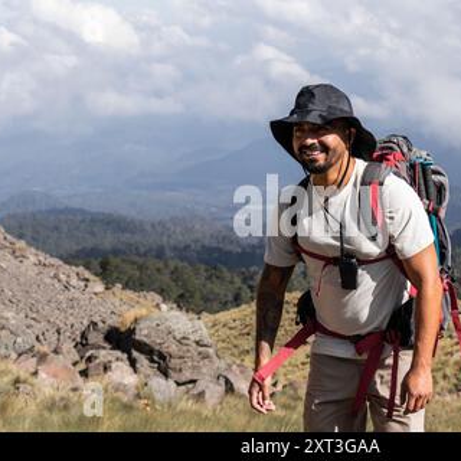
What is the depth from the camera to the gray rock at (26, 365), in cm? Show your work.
Edge pixels: (15, 362), (37, 362)
Actual size across the view: about 32.0 cm
Size in the image = 37 - 15 = 22 px
Focal length: about 820 px
Depth = focal length * actual size / size in the image = 820 * 32.0 / 22 = 1192.7 cm
